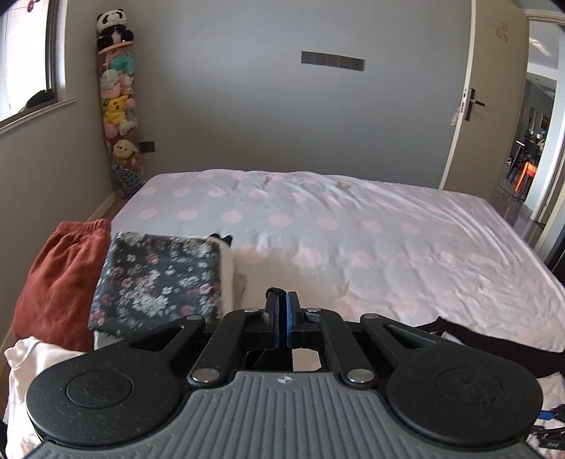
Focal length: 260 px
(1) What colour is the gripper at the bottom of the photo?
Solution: The gripper is black and dark grey.
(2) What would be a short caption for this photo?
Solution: Robot gripper facing a polka-dot bed
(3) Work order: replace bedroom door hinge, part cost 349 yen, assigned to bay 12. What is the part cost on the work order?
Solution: The part cost is 349 yen.
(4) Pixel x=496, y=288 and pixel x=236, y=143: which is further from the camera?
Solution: pixel x=236, y=143
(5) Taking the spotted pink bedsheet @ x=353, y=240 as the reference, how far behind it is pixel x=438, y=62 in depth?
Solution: roughly 0.56 m
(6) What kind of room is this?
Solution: A bedroom
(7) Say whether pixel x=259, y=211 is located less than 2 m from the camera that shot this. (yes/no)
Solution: yes
